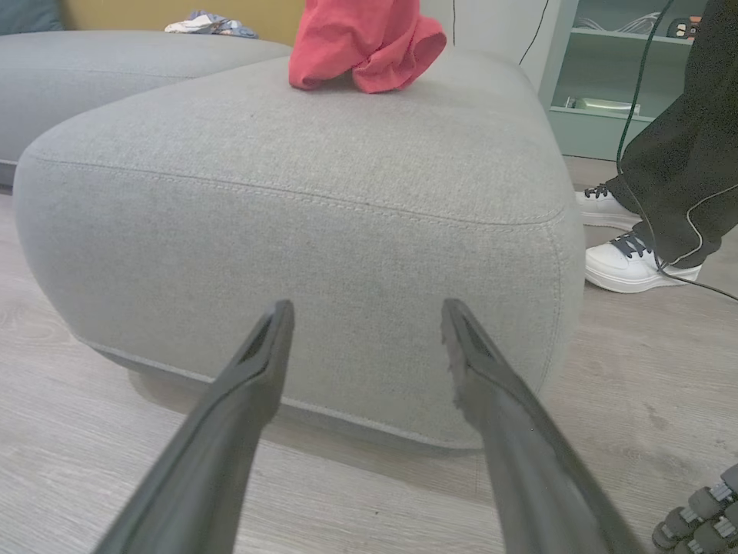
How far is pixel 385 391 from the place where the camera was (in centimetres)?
32.6

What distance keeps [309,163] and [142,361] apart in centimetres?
30.6

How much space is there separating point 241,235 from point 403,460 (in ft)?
1.097

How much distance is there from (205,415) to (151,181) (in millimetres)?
293

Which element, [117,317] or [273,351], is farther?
[117,317]

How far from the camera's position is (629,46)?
128.5 cm

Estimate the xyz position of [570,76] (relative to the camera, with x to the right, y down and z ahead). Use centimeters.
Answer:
(78.1, -78.0, 140.5)

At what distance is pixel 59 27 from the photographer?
118.5 centimetres

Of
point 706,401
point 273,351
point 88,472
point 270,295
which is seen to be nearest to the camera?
point 273,351

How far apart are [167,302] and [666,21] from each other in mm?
1683

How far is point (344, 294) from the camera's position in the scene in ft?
0.930

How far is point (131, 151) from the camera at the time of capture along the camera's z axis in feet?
1.041

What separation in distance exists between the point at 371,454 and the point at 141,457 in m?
0.277

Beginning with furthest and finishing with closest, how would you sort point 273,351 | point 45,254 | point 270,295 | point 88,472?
point 88,472 → point 45,254 → point 270,295 → point 273,351

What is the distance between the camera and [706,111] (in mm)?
591

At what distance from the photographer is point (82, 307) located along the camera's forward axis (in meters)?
0.395

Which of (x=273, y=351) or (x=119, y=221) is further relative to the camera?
(x=119, y=221)

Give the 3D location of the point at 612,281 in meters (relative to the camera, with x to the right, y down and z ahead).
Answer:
(0.476, 0.009, 0.722)

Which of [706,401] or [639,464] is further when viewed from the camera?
[706,401]

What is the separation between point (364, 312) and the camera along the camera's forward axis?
28.7 cm

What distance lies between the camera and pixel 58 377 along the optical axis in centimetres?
54.7

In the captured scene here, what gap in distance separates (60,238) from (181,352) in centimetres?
15.3

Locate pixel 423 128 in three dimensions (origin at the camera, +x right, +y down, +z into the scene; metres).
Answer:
(0.046, -0.127, 0.319)
